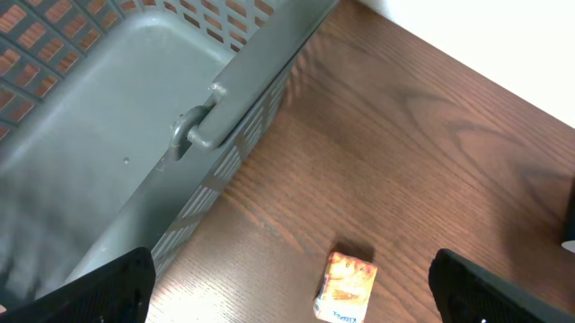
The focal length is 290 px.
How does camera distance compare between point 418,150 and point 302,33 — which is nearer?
point 302,33

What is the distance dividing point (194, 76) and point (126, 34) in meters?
0.11

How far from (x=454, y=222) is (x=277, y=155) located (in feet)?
0.81

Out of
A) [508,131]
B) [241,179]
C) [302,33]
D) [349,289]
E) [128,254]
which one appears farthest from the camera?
[508,131]

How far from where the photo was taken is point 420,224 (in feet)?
1.23

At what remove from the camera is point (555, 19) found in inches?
12.14

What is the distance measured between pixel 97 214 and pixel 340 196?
11.74 inches

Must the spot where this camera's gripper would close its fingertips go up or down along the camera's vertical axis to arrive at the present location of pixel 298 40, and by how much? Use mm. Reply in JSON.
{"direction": "up", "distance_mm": 109}

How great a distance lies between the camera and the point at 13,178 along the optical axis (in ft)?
1.14

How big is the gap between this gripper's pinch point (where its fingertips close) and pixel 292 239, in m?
0.28

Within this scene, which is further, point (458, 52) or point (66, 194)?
point (458, 52)

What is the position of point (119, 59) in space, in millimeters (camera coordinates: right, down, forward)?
(-229, -138, 387)

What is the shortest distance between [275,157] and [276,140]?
0.075 ft

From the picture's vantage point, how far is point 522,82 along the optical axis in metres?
0.40

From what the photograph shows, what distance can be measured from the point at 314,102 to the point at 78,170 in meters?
0.31

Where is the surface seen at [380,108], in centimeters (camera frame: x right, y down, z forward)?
(12.5, -7.5, 40.4)

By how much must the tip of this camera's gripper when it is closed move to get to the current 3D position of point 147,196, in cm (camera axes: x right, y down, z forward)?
(-7.5, -1.5, 6.0)

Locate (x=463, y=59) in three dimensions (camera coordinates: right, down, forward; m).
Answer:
(0.252, -0.150, 0.422)

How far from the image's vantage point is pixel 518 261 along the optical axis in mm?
374

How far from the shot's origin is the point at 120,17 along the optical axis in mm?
385

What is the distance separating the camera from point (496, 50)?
379mm

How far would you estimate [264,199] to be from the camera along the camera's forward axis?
1.213 ft

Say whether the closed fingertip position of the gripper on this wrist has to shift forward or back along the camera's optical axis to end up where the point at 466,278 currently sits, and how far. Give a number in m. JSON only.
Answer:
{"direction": "back", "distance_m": 0.018}

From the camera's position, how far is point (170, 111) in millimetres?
377

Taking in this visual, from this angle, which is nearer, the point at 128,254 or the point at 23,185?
the point at 128,254

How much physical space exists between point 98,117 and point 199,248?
0.695 ft

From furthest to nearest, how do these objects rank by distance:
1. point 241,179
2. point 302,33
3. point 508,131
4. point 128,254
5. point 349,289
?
point 508,131 > point 241,179 > point 349,289 > point 302,33 > point 128,254
